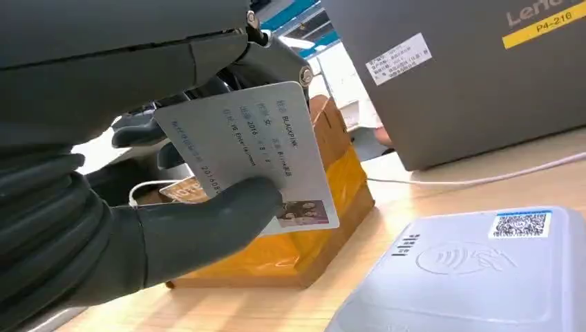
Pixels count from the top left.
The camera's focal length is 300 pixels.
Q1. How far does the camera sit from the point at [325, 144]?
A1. 0.280 metres

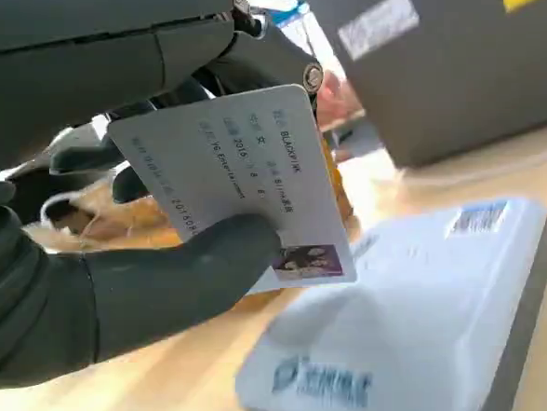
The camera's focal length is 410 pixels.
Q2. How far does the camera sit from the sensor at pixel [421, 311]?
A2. 0.116 metres

